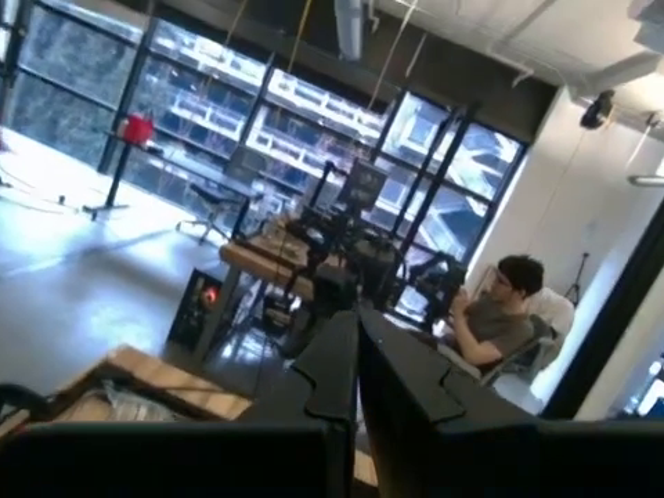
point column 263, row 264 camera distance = 202.4 cm.
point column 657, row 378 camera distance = 386.0 cm.
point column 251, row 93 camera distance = 452.6 cm.
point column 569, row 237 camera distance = 417.7 cm.
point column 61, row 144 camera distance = 465.3 cm.
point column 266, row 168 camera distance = 460.4 cm.
